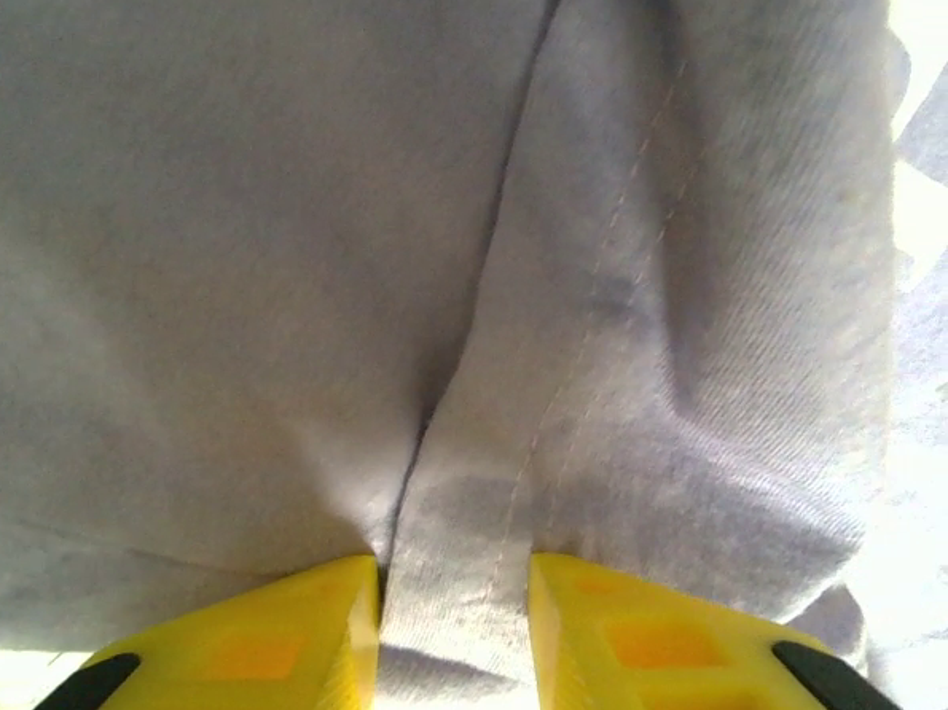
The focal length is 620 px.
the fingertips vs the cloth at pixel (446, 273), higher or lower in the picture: lower
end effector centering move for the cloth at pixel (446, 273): 0.001 meters to the left, 0.046 meters up
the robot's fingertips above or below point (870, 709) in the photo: above
